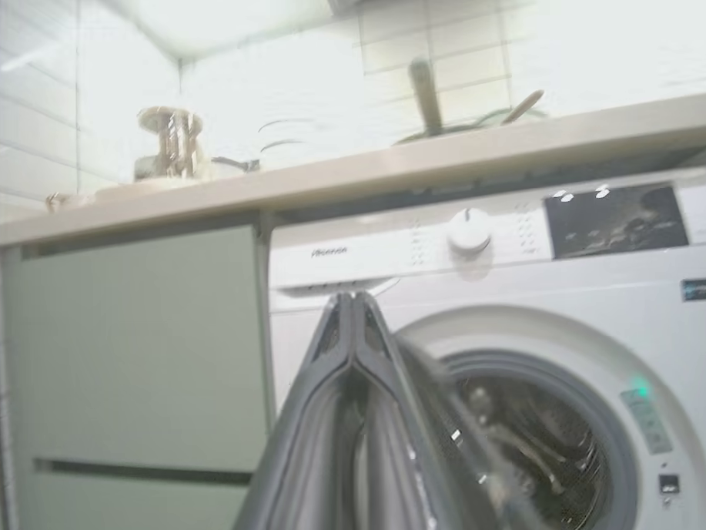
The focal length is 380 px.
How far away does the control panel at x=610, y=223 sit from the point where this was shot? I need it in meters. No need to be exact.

0.43 m

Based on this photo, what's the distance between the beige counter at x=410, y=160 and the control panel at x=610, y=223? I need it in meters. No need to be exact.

0.24 m

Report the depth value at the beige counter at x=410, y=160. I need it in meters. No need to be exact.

0.47 m

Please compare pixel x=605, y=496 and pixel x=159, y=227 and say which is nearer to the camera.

pixel x=605, y=496

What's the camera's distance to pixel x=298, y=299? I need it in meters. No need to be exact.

0.54 m

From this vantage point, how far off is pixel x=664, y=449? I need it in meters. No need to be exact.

0.43 m

